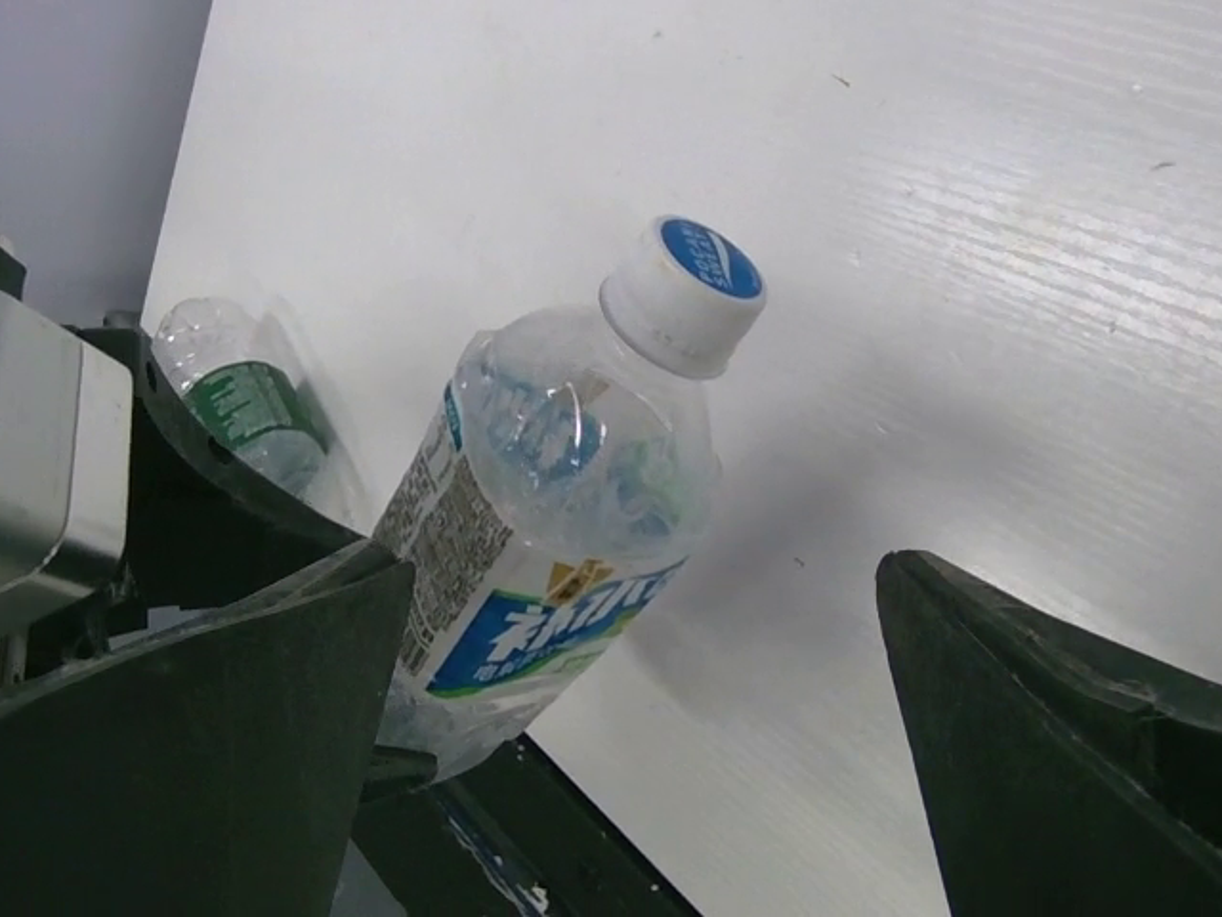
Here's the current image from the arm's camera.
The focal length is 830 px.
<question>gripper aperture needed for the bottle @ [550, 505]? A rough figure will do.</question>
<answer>about 0.07 metres</answer>
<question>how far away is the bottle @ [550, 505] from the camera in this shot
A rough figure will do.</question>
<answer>about 0.18 metres</answer>
